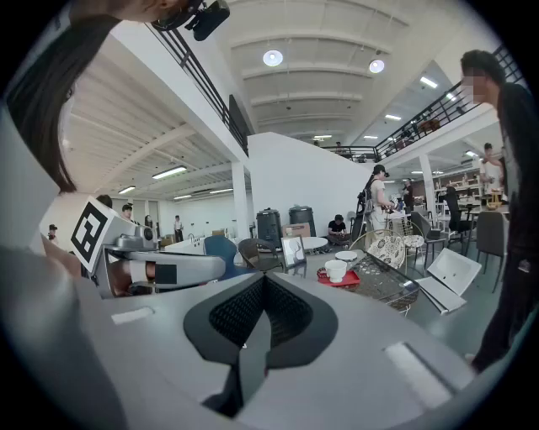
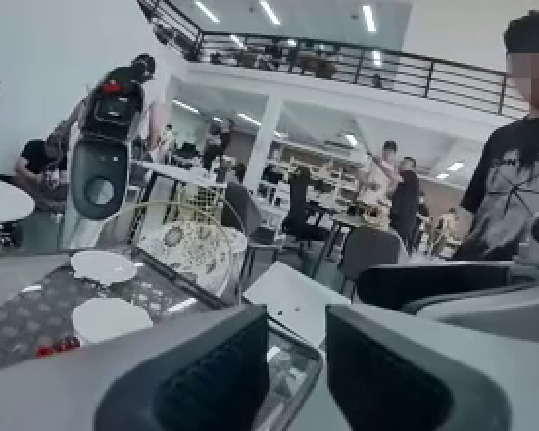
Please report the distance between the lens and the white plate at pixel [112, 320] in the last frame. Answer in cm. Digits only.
40
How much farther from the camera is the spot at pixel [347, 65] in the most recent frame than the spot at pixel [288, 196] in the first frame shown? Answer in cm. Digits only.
96
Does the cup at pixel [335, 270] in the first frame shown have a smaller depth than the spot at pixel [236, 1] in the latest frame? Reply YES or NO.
YES
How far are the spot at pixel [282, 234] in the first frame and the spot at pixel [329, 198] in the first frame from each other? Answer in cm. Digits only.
177
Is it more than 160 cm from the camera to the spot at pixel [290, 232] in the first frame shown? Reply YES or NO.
NO
